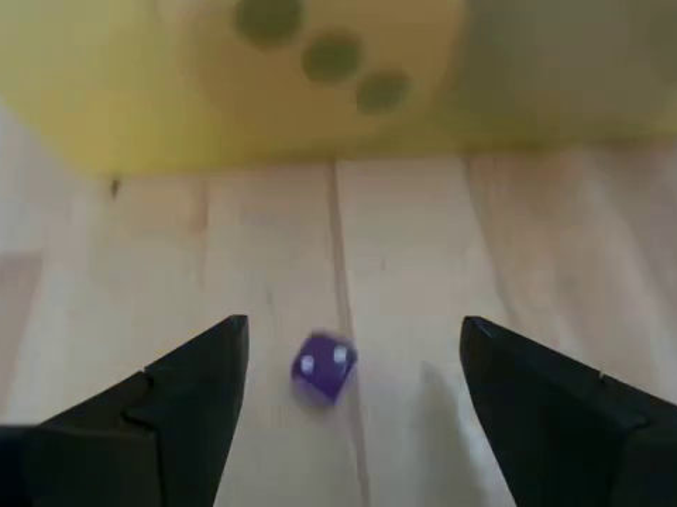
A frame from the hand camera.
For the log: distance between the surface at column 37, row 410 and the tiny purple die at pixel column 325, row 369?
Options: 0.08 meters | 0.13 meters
0.08 meters
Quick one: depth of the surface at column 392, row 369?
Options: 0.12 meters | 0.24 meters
0.12 meters
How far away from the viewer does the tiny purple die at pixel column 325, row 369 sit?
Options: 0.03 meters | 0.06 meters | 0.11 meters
0.11 meters
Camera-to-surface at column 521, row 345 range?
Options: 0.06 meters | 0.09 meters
0.09 meters
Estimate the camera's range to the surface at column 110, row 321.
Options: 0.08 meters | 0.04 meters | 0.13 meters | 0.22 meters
0.13 meters
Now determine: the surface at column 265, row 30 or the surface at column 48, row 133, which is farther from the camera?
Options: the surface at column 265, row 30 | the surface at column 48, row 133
the surface at column 48, row 133
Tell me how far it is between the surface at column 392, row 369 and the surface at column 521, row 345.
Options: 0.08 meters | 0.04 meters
0.04 meters
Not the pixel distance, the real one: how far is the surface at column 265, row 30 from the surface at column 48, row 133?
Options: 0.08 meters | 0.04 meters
0.08 meters
